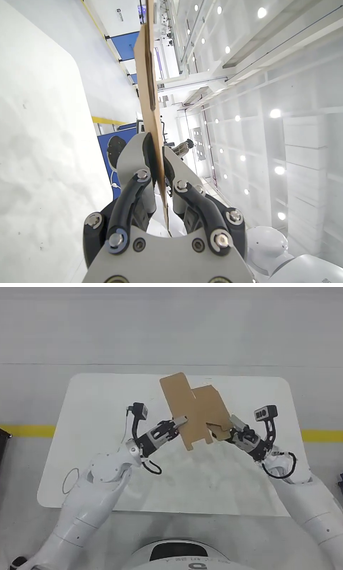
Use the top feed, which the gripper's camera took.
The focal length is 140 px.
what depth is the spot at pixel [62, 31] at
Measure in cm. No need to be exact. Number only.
170
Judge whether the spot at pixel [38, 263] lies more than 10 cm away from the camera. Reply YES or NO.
YES
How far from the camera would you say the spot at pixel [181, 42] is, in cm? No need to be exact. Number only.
642
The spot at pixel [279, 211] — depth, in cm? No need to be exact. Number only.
422
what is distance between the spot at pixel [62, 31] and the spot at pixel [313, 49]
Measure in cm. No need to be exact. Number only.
438
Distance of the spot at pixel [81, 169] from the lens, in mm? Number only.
409
